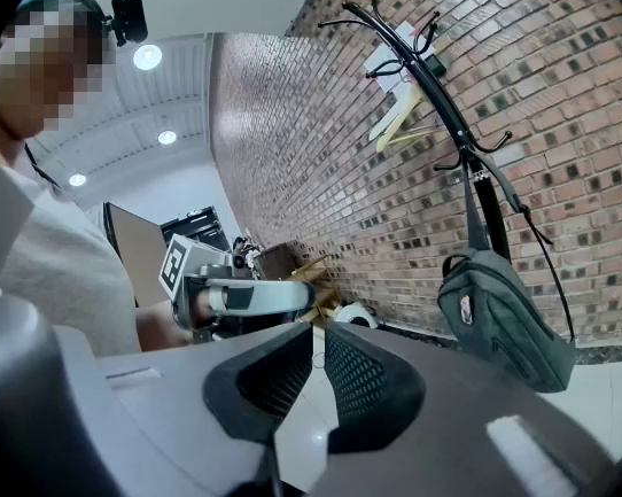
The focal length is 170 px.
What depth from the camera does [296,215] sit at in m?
1.825

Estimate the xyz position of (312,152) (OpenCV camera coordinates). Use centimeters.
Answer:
(0.6, -72.3, 119.0)

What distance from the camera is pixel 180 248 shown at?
16.7cm

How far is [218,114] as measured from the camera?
3208 mm

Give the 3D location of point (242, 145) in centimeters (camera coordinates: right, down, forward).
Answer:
(-113.2, -165.8, 246.4)

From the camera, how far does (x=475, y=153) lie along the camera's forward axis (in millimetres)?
286

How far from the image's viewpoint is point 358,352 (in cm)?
7.7

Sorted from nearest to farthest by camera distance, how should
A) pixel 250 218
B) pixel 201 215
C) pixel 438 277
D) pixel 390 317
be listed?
pixel 438 277, pixel 390 317, pixel 250 218, pixel 201 215

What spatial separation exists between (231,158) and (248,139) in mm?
1549

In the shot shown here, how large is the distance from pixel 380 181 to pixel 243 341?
94.4cm

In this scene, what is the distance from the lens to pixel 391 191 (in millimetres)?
802

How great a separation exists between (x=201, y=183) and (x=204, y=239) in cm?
201.7

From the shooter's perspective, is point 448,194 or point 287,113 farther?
point 287,113

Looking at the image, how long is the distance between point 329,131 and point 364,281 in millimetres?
1105

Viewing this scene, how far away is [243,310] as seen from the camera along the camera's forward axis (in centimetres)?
14.7

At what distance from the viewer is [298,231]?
6.304ft

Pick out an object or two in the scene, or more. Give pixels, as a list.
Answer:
- bag (499, 320)

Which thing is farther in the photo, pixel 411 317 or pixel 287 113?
pixel 287 113
